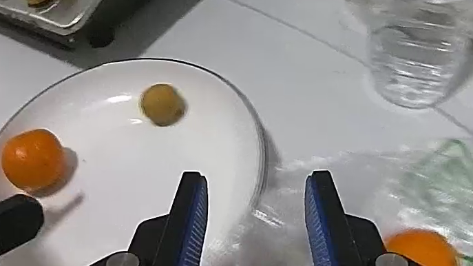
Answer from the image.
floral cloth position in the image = not in view
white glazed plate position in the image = (253, 130)
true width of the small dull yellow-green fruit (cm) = 2.9
